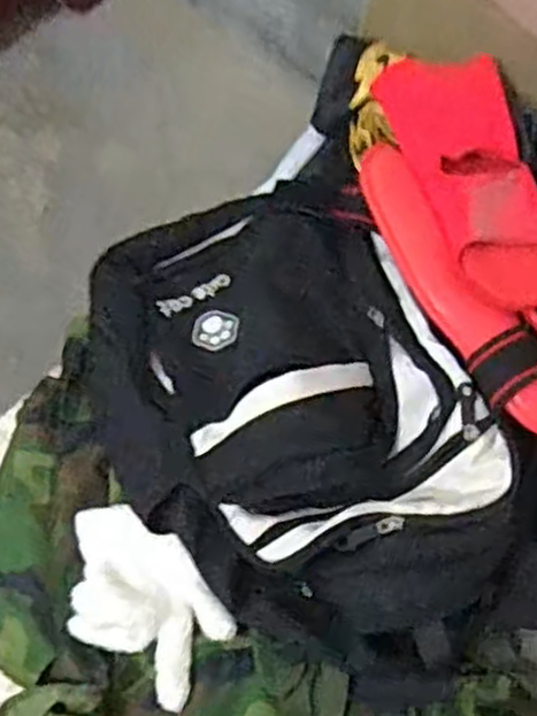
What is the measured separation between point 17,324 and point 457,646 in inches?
39.50

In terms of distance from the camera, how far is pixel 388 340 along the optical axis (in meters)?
0.786

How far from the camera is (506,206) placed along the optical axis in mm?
779

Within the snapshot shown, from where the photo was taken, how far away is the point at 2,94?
63.70 inches

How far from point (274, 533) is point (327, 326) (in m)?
0.209

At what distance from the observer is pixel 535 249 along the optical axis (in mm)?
776

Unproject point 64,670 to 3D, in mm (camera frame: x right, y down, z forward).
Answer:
(-174, 268, 730)

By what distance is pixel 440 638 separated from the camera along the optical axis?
2.178ft

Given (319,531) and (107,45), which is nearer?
(319,531)

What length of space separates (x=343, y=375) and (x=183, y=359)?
0.148m

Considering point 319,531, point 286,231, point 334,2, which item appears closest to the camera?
point 319,531

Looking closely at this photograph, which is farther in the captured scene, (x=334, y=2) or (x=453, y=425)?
(x=334, y=2)

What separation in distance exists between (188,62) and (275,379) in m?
1.053

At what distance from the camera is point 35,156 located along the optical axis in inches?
62.18

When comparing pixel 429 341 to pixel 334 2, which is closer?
pixel 429 341

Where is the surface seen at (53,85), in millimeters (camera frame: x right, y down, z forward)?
(-380, -480, 1619)

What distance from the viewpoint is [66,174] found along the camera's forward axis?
1.566 m

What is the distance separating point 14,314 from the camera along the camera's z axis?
1.475 meters

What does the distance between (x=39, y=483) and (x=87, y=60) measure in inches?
41.32

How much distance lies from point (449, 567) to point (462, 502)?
0.172 ft

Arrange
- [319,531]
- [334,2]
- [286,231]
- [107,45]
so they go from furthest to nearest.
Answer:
[107,45], [334,2], [286,231], [319,531]

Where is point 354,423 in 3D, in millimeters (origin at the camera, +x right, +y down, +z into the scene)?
(74, 56, 736)

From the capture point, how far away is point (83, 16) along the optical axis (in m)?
1.661
